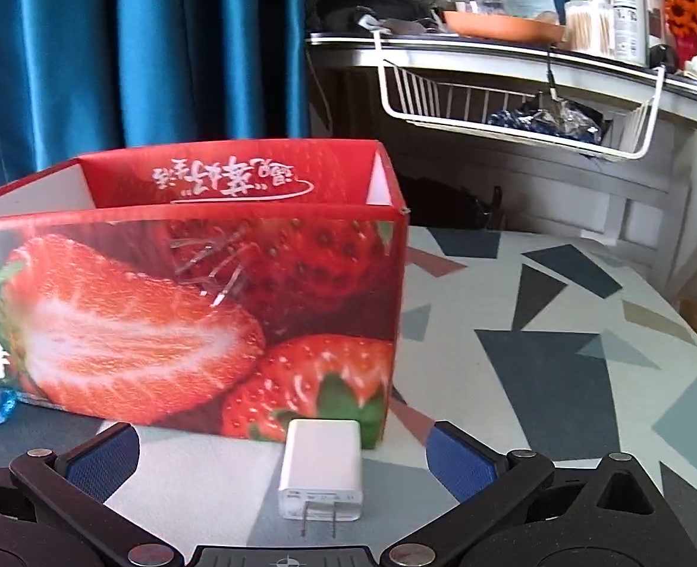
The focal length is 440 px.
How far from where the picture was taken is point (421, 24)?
55.9 centimetres

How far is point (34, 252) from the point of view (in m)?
0.18

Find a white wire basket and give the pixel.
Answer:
[513, 100]

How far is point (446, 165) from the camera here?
103.1 centimetres

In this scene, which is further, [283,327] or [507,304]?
[507,304]

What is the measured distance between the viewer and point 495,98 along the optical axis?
63.4 centimetres

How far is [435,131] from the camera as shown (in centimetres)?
99.7

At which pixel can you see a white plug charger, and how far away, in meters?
(321, 470), 0.182 meters

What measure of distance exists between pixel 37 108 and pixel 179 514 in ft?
1.79

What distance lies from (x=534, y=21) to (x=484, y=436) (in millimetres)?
449

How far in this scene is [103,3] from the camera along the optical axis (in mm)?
409

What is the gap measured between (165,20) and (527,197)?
85.8cm

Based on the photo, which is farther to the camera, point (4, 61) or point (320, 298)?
point (4, 61)

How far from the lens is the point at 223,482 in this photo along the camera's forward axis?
0.641ft

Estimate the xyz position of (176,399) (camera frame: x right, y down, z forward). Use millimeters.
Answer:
(-88, 59, 212)

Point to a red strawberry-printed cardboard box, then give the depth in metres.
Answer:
(160, 315), 0.191 metres

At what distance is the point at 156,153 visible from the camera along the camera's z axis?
37.2cm

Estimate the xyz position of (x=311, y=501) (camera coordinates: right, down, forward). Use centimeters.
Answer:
(-1.4, 9.3, 17.4)

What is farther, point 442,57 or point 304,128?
point 304,128

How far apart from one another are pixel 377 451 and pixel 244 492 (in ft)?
0.24
